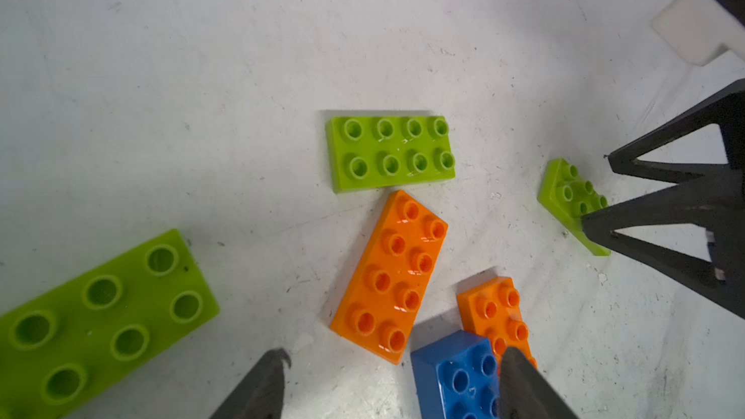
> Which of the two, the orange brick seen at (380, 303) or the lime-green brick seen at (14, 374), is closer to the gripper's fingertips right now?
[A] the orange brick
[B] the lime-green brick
A
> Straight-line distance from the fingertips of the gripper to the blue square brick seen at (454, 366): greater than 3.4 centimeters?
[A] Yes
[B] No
A
